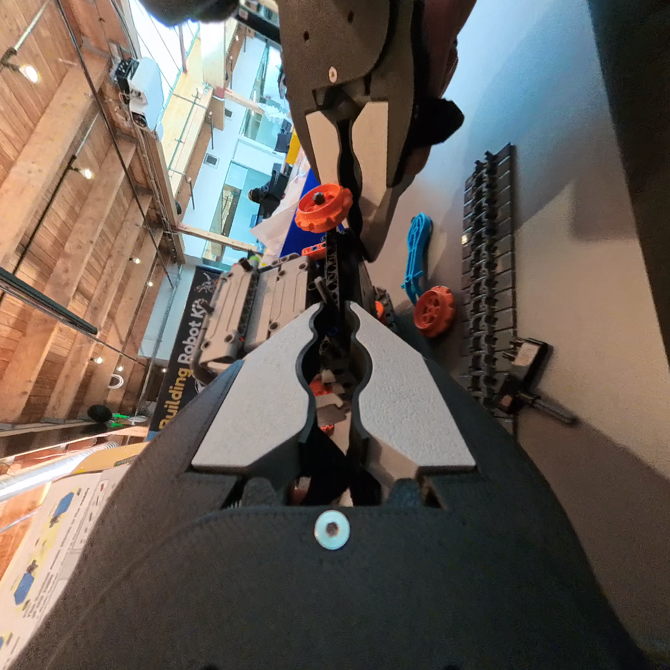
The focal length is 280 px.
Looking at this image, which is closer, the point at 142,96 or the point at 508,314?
the point at 508,314

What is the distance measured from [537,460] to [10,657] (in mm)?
502

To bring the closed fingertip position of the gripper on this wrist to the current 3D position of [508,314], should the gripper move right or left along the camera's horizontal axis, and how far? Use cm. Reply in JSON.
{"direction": "right", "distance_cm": 9.9}

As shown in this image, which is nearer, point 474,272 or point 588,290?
point 588,290

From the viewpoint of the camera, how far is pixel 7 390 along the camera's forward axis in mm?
3419

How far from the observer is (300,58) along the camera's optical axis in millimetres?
155

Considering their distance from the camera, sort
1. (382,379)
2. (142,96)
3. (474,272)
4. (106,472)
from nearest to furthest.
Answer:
(382,379) < (474,272) < (106,472) < (142,96)

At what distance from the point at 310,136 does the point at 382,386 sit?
178 millimetres

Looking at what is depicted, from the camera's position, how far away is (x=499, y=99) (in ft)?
0.697

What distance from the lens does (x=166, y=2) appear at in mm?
89

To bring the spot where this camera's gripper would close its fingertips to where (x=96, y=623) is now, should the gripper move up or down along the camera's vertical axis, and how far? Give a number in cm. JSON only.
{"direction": "down", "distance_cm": 5.6}

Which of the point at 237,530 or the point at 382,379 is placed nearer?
the point at 237,530

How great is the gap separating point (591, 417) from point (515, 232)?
111 mm

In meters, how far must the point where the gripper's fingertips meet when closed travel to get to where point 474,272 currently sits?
0.103

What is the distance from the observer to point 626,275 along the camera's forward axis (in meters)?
0.115

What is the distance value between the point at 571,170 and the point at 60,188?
5.341 m

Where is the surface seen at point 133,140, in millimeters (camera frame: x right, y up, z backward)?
(-3288, 3180, -4586)

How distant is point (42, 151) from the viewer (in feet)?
9.931

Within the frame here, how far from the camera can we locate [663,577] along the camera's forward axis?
0.291ft

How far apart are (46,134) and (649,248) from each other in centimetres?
491.5

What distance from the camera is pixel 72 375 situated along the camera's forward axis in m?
4.602

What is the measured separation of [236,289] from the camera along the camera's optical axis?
0.629 feet

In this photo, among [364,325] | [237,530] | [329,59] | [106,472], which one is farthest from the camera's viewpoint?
[106,472]

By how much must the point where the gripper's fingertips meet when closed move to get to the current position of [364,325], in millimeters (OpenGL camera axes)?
(12, -11, 38)

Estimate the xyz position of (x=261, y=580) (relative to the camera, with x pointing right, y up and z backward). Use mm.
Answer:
(-11, -38, -43)

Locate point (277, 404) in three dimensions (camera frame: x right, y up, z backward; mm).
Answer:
(-16, -19, -79)

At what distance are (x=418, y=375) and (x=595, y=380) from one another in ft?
0.285
